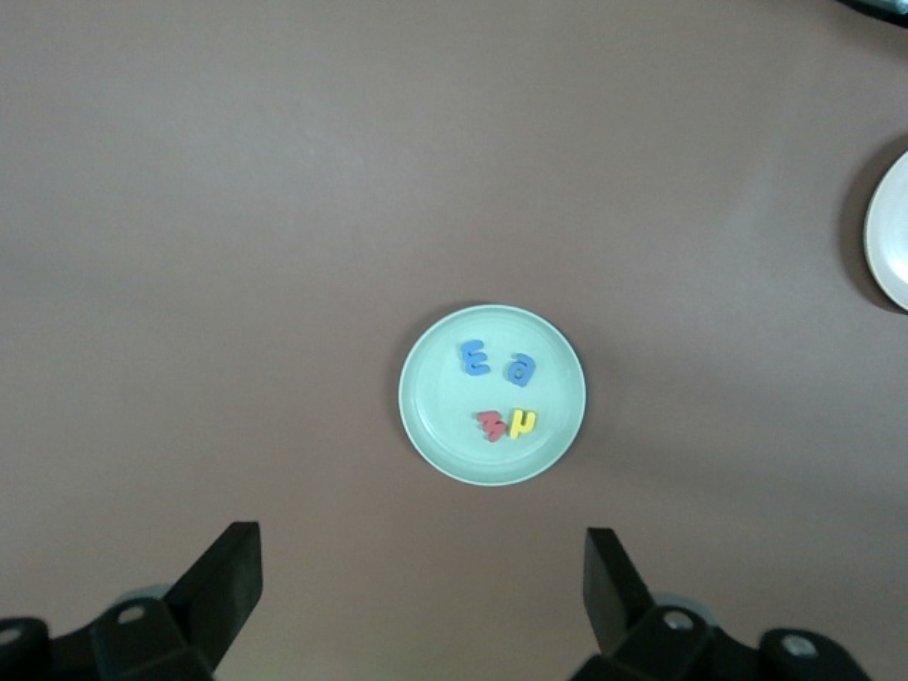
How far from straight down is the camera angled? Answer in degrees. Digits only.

9

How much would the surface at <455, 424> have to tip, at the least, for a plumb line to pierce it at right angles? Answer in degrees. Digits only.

2

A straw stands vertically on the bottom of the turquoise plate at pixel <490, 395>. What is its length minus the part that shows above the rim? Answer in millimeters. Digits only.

22

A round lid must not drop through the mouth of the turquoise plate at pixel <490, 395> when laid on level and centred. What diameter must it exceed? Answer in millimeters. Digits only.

190

